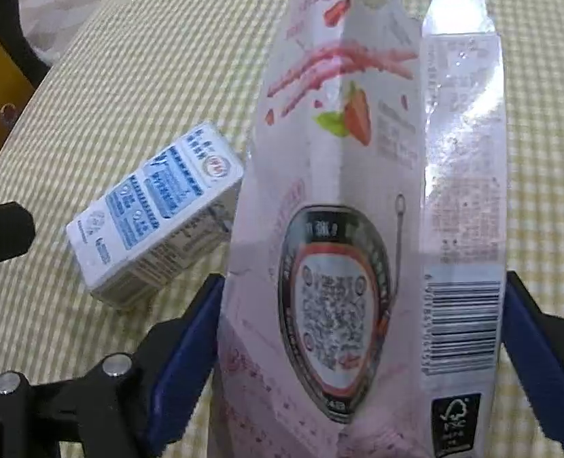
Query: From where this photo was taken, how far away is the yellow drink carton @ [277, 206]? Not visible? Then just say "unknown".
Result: unknown
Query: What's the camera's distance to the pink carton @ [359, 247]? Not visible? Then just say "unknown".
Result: The pink carton @ [359, 247] sits about 0.079 metres away.
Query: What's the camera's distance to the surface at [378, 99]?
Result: It's about 0.085 metres away.
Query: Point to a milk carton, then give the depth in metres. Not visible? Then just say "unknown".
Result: [155, 219], 0.207 metres
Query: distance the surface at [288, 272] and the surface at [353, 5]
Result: The distance is about 0.058 metres.
